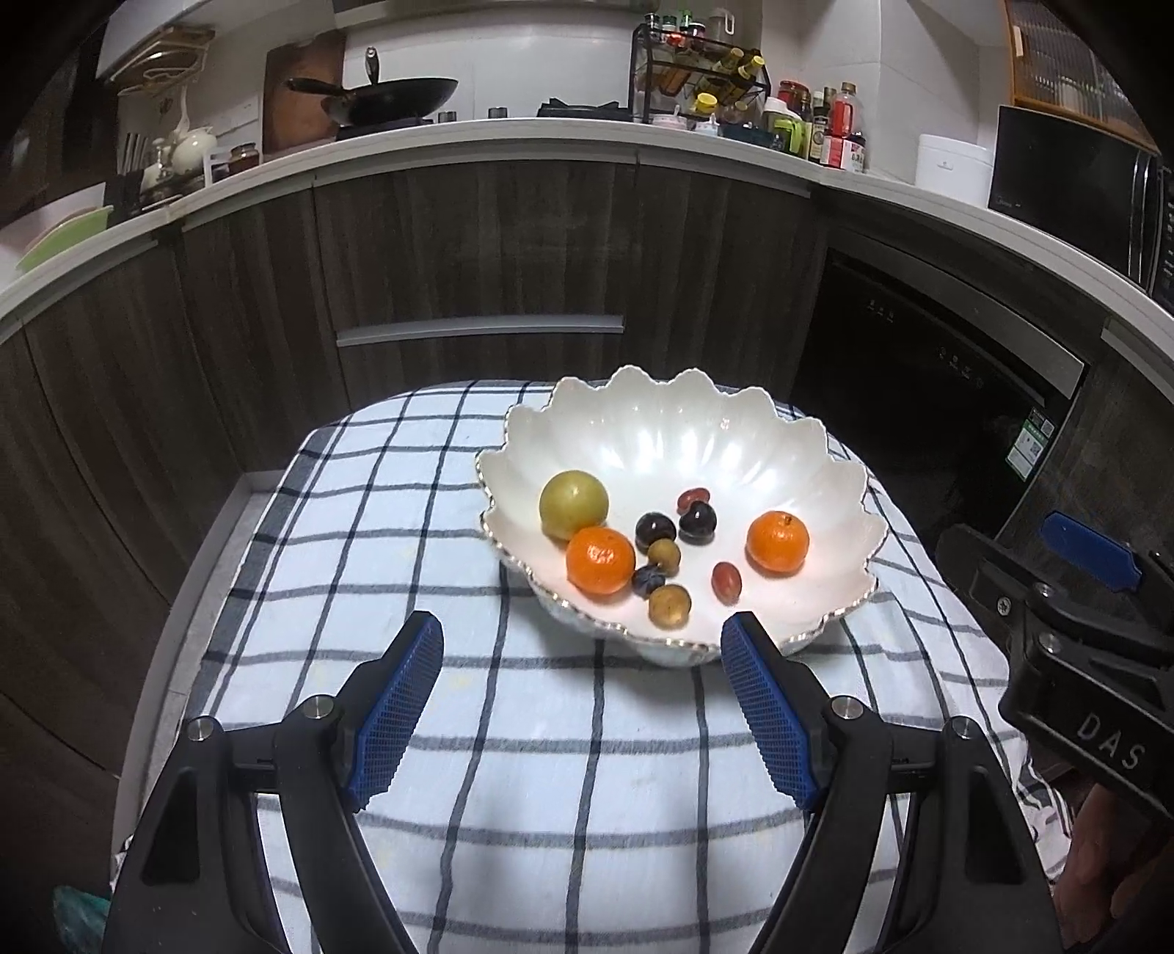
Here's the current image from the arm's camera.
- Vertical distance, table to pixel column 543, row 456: 3.2 centimeters
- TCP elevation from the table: 12.9 centimeters
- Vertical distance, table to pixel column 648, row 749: 0.0 centimeters
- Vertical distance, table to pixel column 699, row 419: 4.1 centimeters
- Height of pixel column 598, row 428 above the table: 3.3 centimeters
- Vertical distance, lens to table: 24.2 centimeters
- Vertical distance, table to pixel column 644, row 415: 3.9 centimeters
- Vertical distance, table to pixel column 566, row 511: 4.2 centimeters
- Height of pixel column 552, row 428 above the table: 4.3 centimeters
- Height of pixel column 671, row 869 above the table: 0.0 centimeters
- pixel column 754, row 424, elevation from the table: 5.2 centimeters
